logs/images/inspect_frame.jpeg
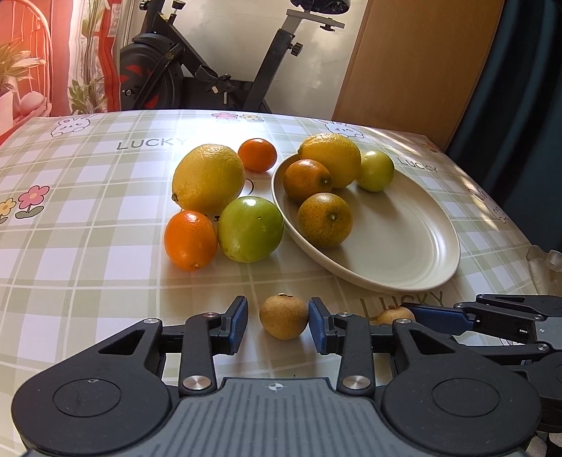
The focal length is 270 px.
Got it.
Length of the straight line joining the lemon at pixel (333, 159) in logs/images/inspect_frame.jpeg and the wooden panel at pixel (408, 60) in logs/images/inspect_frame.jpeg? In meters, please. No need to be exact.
0.46 metres
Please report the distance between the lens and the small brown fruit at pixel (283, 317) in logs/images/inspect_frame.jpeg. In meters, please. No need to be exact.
0.14 metres
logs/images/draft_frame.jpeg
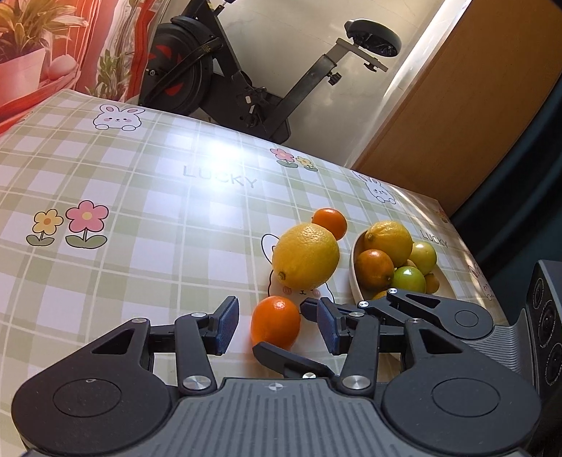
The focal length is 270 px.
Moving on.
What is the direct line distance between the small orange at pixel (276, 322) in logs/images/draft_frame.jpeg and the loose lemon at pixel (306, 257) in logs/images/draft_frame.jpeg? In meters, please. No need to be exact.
0.06 metres
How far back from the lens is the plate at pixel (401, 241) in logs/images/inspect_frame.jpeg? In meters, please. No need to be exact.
0.24 metres
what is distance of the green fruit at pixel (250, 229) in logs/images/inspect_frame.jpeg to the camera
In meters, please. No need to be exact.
0.17 metres
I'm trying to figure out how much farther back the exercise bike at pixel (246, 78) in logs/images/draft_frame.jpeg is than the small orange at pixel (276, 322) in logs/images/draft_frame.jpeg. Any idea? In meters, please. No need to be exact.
0.59 metres
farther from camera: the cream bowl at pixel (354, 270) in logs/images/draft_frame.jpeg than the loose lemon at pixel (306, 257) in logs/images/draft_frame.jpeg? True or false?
true
